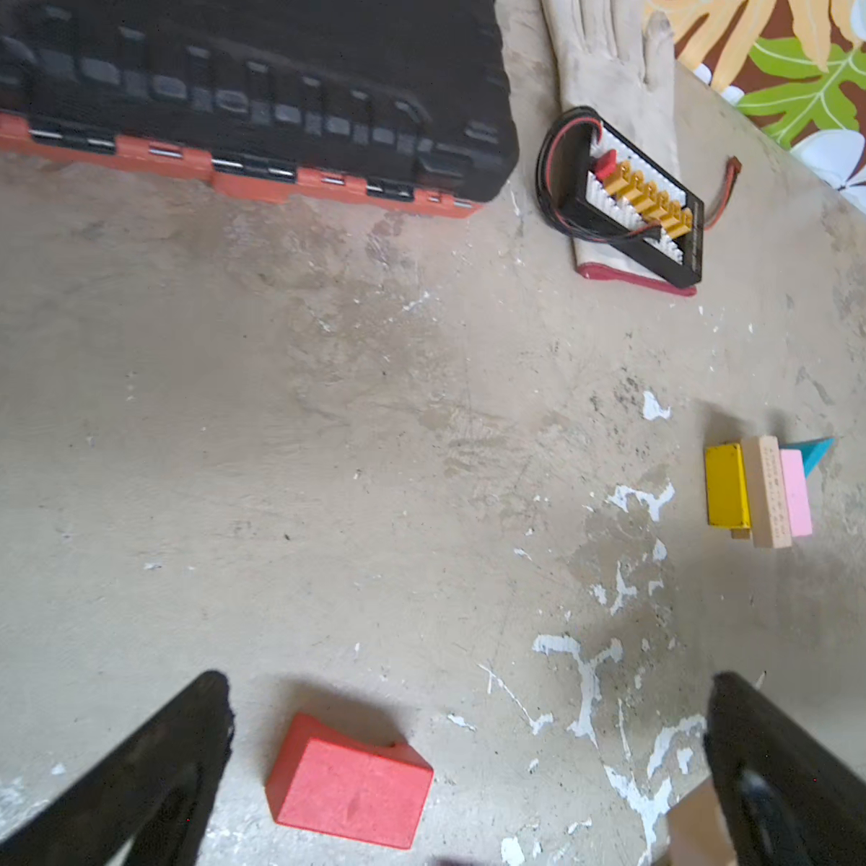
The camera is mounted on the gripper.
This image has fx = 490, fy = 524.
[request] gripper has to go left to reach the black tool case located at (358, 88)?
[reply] yep
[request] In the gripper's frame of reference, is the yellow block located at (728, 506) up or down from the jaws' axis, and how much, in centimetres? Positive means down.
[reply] 12.5
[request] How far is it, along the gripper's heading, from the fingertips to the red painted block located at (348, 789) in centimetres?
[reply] 5.4
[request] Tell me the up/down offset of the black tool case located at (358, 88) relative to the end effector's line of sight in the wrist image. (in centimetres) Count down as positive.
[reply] -11.6
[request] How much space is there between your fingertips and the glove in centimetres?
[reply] 44.8
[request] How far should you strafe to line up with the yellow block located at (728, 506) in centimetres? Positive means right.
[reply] 19.9
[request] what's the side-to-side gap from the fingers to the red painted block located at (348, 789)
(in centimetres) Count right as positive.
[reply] -4.7
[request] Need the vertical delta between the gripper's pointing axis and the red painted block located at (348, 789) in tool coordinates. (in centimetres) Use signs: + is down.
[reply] 12.3
